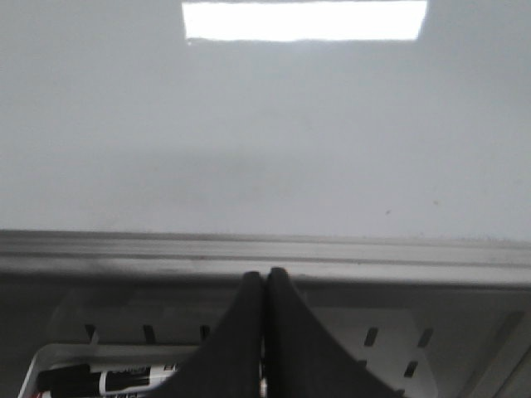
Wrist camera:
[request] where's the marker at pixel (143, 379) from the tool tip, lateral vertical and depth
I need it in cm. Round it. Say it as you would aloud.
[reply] nine centimetres to the left, then sixteen centimetres down, then thirteen centimetres forward
